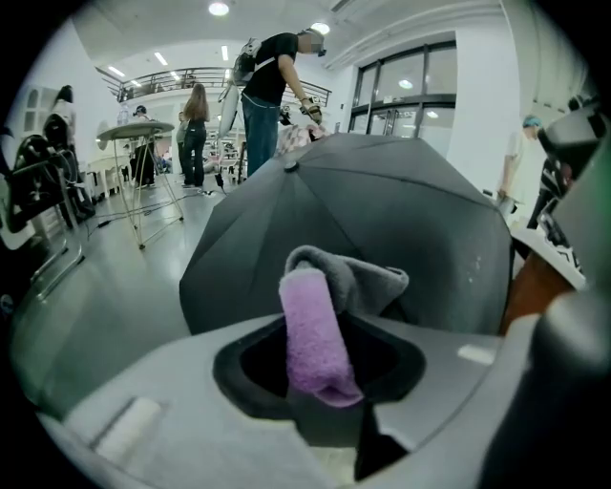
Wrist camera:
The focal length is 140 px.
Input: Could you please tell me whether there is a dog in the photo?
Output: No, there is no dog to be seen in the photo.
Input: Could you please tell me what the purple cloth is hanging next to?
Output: A grey cloth
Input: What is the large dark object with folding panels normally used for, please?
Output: It is an umbrella, normally used to keep off rain or sun.
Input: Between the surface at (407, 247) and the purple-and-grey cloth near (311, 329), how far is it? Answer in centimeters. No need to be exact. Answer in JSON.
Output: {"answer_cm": 13}
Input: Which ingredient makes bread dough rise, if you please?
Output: Yeast
